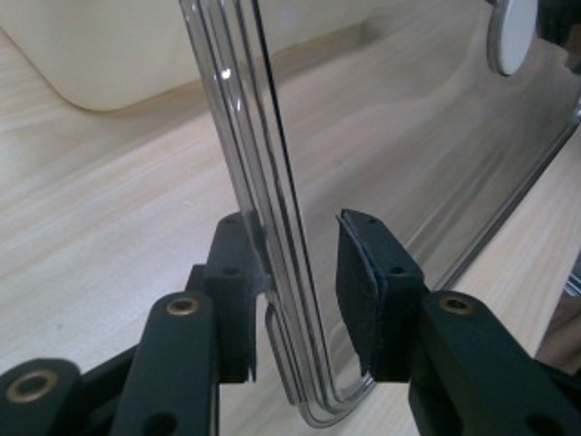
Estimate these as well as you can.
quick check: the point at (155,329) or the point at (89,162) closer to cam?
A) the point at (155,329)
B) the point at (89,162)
A)
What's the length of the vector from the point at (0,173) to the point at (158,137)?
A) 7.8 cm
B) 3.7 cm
A)
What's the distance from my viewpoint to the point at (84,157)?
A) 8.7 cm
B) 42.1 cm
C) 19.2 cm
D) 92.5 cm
C)
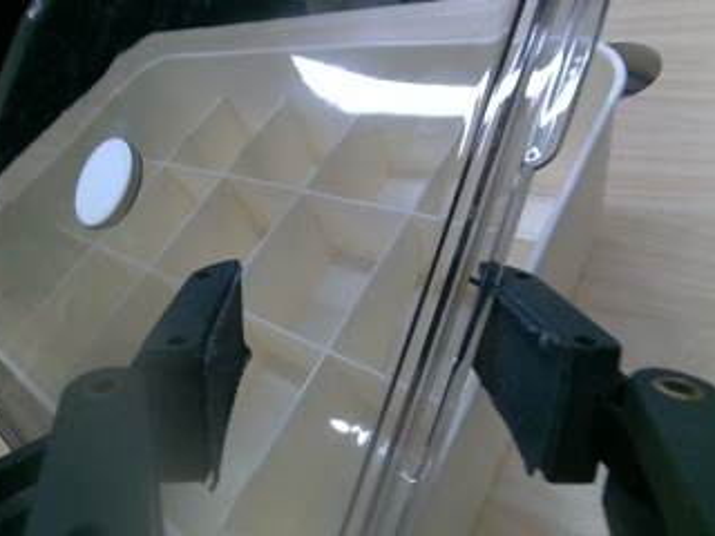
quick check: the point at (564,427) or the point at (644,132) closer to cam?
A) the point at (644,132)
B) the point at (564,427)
B)
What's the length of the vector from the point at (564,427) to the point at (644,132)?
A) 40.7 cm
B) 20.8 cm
B)
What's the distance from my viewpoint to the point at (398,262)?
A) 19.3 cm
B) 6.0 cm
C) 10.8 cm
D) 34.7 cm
A)
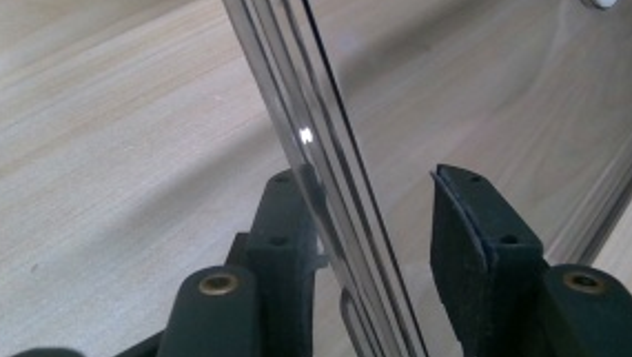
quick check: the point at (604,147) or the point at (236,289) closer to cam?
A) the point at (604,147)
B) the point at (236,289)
B)
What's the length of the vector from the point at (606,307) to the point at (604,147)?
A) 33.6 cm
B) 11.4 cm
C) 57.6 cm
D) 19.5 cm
D)
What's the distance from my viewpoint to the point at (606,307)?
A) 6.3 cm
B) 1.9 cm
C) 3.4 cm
A)
